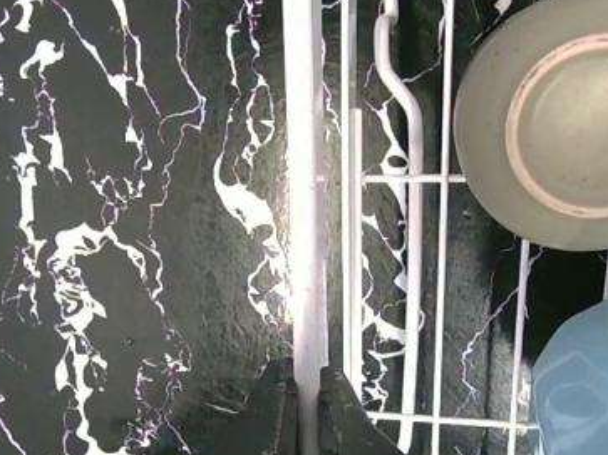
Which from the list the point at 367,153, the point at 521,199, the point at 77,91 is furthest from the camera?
the point at 77,91

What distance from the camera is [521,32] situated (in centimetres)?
15.2

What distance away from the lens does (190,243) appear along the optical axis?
0.913ft

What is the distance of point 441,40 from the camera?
23.9cm

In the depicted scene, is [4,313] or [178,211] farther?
[4,313]

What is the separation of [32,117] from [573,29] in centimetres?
22.2

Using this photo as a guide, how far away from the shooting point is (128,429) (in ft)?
1.00

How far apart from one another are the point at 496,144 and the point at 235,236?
0.14 meters

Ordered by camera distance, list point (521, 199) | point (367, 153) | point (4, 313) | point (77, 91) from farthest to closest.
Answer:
point (4, 313)
point (77, 91)
point (367, 153)
point (521, 199)

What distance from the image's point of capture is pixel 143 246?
28.4 cm

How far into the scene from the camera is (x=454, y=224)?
0.822ft

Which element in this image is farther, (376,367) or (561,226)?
(376,367)

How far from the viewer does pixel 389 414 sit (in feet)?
0.35

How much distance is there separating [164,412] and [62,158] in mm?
122

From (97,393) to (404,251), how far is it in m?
0.16

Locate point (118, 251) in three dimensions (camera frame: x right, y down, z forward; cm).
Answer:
(-8.1, 1.1, 28.7)

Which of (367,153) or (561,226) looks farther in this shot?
(367,153)

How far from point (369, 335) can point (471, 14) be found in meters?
0.13

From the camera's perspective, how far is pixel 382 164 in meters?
0.25

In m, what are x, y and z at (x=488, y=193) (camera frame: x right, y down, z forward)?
(0.045, -0.008, 0.159)

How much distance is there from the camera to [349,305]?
26.5cm

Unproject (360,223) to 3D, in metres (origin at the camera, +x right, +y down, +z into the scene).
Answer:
(0.023, -0.001, 0.259)

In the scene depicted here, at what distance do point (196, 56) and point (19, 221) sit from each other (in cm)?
11.2
